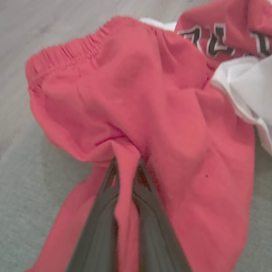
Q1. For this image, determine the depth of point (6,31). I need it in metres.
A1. 0.849 metres

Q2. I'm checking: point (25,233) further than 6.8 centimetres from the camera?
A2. Yes

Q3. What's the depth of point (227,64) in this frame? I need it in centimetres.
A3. 14.9 centimetres

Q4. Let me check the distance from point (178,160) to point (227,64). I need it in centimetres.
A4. 9.4 centimetres

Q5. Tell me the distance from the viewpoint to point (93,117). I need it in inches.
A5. 4.6 inches

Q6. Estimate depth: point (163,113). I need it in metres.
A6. 0.107 metres

